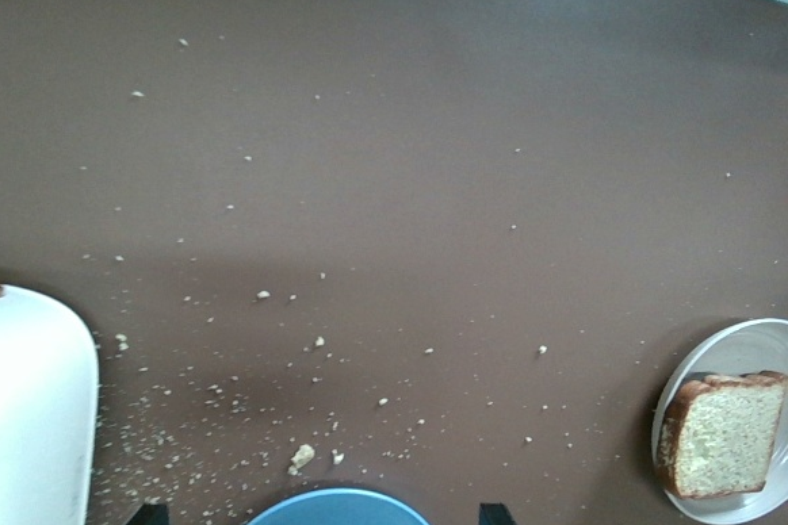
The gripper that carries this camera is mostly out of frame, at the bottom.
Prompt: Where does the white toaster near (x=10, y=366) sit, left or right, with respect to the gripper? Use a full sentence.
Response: The lateral correction needed for the white toaster near (x=10, y=366) is to the left.

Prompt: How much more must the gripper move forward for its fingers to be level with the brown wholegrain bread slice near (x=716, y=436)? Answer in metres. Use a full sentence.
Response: Along where the gripper points, the separation between its tips and the brown wholegrain bread slice near (x=716, y=436) is 0.276 metres.

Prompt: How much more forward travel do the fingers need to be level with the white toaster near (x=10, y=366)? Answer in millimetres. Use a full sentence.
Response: For the fingertips to be even with the white toaster near (x=10, y=366), the arm must advance 79 millimetres.

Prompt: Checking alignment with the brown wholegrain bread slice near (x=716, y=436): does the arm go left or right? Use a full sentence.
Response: To grasp the brown wholegrain bread slice near (x=716, y=436), the jaws have to slide right.

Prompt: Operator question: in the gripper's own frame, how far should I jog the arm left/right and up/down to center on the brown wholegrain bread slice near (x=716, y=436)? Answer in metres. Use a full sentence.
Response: The sideways and vertical offset from the gripper's axis to the brown wholegrain bread slice near (x=716, y=436) is 0.316 metres right and 0.064 metres down.

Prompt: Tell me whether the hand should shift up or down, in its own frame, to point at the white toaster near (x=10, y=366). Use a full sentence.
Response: To aim directly at the white toaster near (x=10, y=366), the end effector must shift, in its own frame, up.

